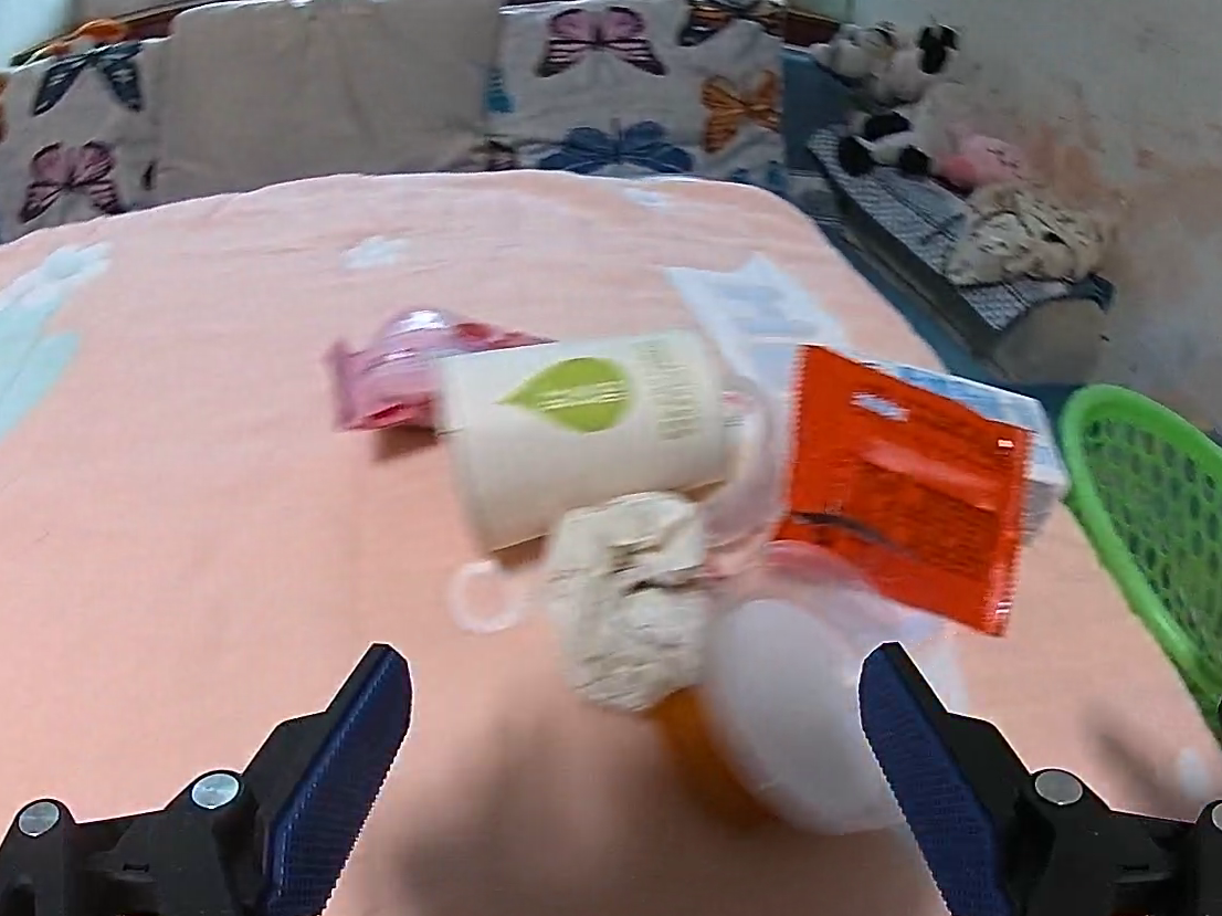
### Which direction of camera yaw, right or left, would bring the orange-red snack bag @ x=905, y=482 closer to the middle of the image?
right

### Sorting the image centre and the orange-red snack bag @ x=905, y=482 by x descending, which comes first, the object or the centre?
the object

